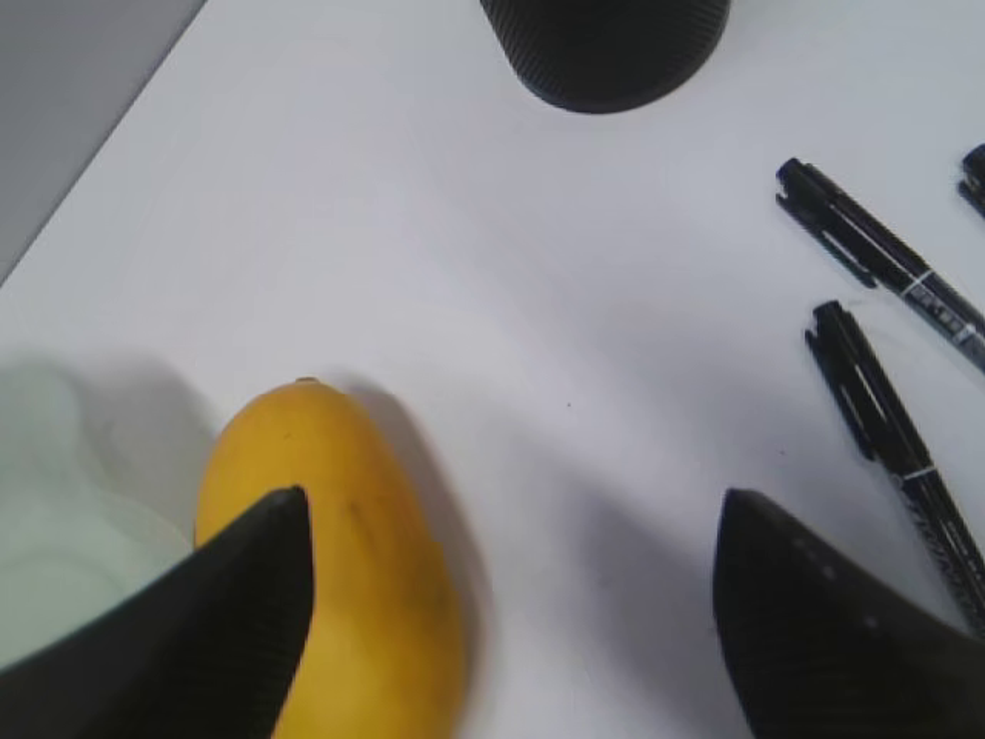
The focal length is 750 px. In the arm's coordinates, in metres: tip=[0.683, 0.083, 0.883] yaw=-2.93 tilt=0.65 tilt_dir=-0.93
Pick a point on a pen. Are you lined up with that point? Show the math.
Pen: pixel (856, 239)
Going straight down, the gripper lands at: (615, 527)
Gap right in the picture ≈ 0.069 m
Gap up in the picture ≈ 0.079 m
Picture right, in the arm's axes = (cos(yaw), sin(yaw)) = (cos(-2.93), sin(-2.93)) = (-0.978, -0.210)
Picture up, in the arm's axes = (-sin(yaw), cos(yaw)) = (0.210, -0.978)
Move = gap right * picture right + gap up * picture up = 0.069 * (-0.978, -0.210) + 0.079 * (0.210, -0.978) = (-0.051, -0.092) m
New position = tip + move = (0.683, 0.083) + (-0.051, -0.092) = (0.632, -0.009) m
Distance to move = sqrt((-0.051)^2 + (-0.092)^2) = 0.105 m
Lined up (within 0.02 m)? 0.105 >= 0.02, so no
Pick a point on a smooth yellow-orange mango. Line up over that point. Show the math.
Smooth yellow-orange mango: pixel (380, 673)
Going straight down, the gripper lands at: (615, 527)
Gap right in the picture ≈ -0.054 m
Gap up in the picture ≈ -0.036 m
Picture right, in the arm's axes = (cos(yaw), sin(yaw)) = (cos(-2.93), sin(-2.93)) = (-0.978, -0.210)
Picture up, in the arm's axes = (-sin(yaw), cos(yaw)) = (0.210, -0.978)
Move = gap right * picture right + gap up * picture up = -0.054 * (-0.978, -0.210) + (-0.036) * (0.210, -0.978) = (0.045, 0.047) m
New position = tip + move = (0.683, 0.083) + (0.045, 0.047) = (0.728, 0.130) m
Distance to move = sqrt(0.045^2 + 0.047^2) = 0.065 m
Lined up before moving (within 0.02 m)? 0.065 >= 0.02, so no
